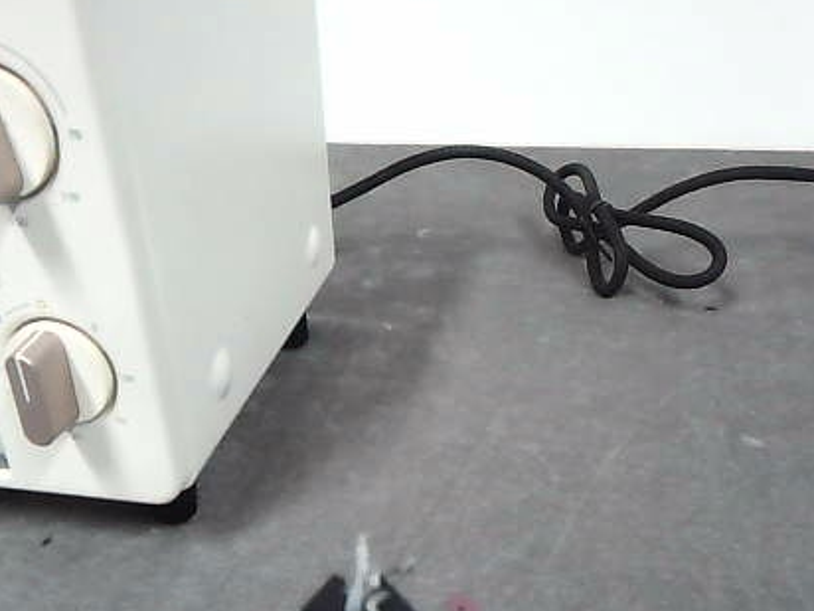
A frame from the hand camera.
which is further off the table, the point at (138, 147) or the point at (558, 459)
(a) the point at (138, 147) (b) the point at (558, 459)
a
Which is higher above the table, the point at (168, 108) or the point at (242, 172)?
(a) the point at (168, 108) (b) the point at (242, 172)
a
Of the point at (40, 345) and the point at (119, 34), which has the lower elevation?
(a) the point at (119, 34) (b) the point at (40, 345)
b
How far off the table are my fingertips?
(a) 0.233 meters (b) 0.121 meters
b
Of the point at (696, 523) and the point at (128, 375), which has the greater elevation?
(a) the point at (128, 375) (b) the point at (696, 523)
a
